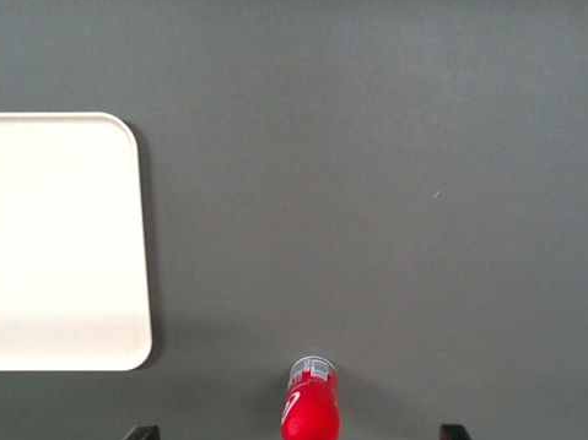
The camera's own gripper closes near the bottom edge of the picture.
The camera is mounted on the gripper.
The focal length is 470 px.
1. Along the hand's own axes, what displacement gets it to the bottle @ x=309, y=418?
left 0.4 centimeters, then down 10.2 centimeters, then forward 23.3 centimeters
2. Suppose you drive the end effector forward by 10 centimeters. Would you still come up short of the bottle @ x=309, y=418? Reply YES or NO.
YES
